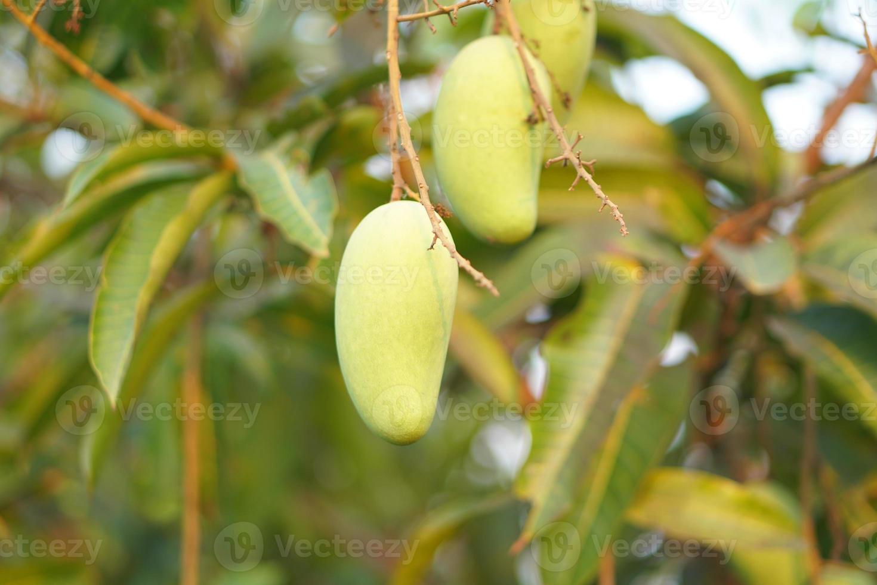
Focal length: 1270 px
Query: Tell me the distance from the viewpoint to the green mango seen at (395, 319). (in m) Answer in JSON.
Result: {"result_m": 0.608}
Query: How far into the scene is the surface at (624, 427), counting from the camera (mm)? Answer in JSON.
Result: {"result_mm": 842}
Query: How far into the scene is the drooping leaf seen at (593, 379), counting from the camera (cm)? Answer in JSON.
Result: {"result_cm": 83.0}
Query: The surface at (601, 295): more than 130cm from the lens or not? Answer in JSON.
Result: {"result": false}
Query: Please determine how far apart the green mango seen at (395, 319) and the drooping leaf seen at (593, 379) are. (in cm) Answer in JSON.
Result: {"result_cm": 25.8}
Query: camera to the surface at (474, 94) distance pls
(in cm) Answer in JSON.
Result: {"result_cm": 66.3}
